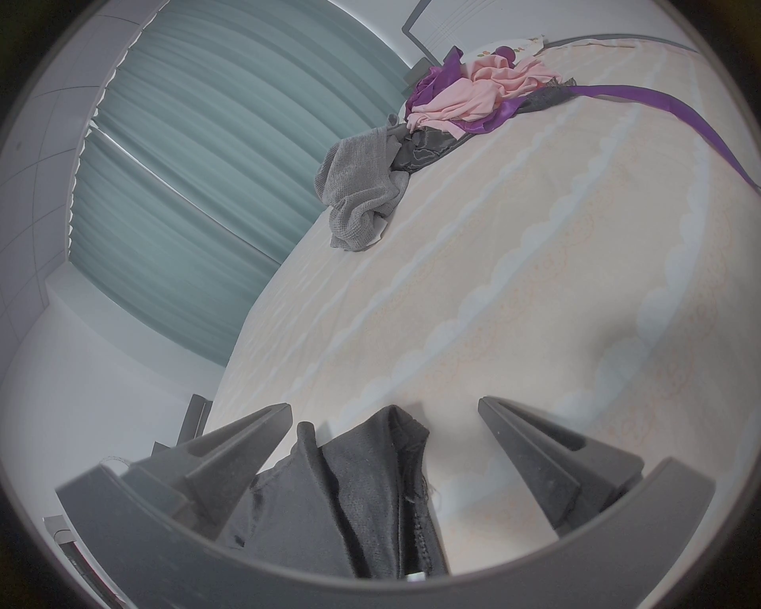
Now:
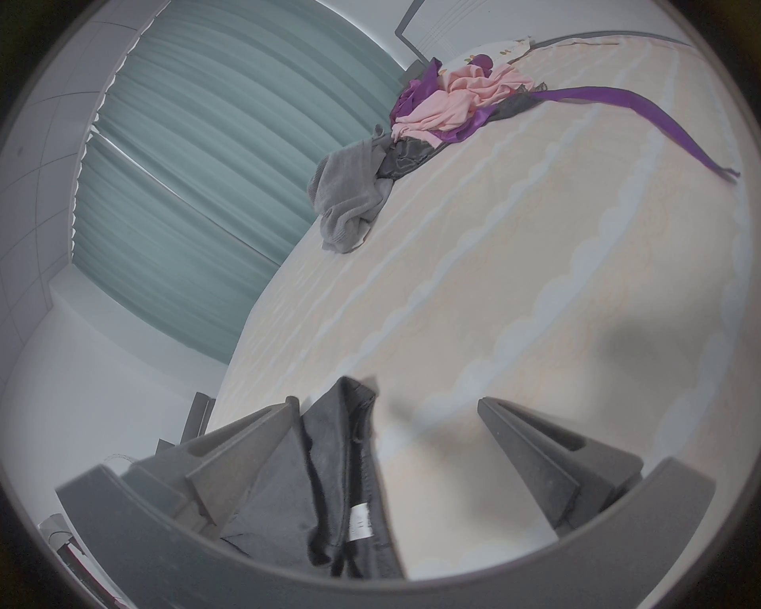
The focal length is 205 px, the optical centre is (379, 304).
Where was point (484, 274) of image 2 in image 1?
[565, 280]
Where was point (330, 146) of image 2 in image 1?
[334, 144]
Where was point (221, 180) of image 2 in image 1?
[221, 177]
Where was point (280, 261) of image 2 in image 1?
[281, 261]
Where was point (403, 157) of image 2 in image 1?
[421, 148]
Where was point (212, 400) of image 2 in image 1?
[208, 402]
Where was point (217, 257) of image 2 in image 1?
[215, 256]
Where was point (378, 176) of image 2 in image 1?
[393, 168]
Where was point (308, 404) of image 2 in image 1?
[328, 434]
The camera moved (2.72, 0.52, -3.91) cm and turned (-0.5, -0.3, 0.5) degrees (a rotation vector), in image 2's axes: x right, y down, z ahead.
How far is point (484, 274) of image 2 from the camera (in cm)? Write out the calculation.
In image 1: (565, 280)
Lens distortion: too large to triangulate
Depth by eye ≈ 11.8 cm
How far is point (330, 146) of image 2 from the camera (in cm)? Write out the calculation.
In image 1: (334, 144)
Lens distortion: too large to triangulate
Depth by eye ≈ 115.1 cm
